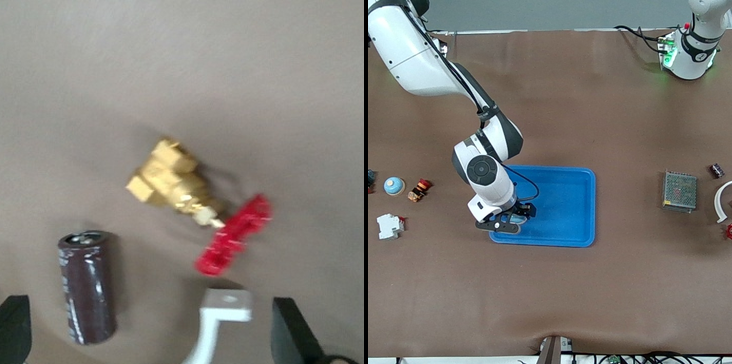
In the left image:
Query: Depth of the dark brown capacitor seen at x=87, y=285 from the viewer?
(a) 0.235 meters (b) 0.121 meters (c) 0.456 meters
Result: a
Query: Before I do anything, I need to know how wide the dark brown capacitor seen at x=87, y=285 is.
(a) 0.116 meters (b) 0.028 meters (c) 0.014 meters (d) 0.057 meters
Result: b
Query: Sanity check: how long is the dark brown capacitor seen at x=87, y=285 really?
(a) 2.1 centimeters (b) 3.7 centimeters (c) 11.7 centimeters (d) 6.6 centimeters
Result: d
